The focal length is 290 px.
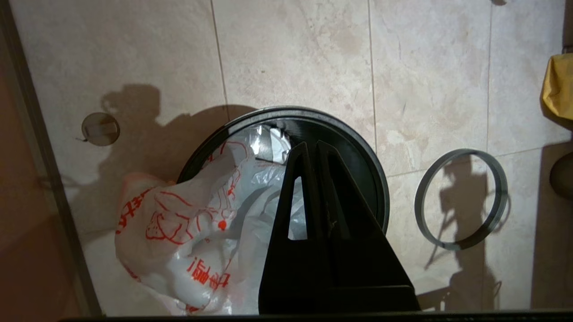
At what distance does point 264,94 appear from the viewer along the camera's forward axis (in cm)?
56.2

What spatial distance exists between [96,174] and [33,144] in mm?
101

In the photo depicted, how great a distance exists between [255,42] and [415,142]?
414mm

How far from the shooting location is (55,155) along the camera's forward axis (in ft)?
1.653

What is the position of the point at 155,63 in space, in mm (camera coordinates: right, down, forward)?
(-226, -179, 503)

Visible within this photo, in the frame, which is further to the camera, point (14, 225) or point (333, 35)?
point (333, 35)

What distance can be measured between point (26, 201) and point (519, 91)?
3.372 ft

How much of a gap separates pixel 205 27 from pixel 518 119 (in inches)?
30.26

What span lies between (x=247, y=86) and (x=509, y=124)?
655 mm

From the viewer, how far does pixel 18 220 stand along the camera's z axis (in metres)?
0.410

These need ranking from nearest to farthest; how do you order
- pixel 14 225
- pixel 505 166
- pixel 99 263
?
pixel 14 225, pixel 99 263, pixel 505 166

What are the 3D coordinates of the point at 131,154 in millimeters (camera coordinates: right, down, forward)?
(-284, -22, 532)

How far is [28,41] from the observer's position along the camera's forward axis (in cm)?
45.4

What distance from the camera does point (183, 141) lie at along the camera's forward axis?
1.796ft

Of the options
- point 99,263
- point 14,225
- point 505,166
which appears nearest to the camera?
point 14,225

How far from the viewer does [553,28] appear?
692 mm

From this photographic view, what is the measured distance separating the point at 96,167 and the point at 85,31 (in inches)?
9.04

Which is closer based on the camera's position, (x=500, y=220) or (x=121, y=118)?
(x=121, y=118)

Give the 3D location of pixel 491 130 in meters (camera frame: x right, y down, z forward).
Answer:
(0.507, -0.088, 0.709)

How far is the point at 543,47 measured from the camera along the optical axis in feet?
2.285

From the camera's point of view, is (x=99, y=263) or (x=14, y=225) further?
(x=99, y=263)

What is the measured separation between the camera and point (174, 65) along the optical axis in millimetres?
511

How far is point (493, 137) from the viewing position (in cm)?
71.4
